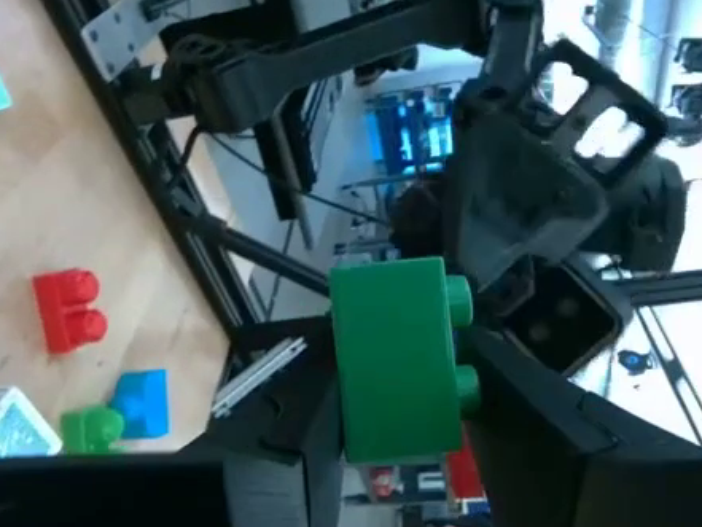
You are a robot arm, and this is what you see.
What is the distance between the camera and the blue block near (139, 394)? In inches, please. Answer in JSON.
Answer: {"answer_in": 18.5}
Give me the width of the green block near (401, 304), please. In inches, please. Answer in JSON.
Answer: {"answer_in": 0.8}
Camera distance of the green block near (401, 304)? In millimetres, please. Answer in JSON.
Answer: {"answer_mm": 89}
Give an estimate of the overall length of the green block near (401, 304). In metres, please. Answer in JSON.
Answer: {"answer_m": 0.032}
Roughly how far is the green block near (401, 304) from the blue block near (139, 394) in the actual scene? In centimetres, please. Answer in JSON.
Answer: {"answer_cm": 44.9}
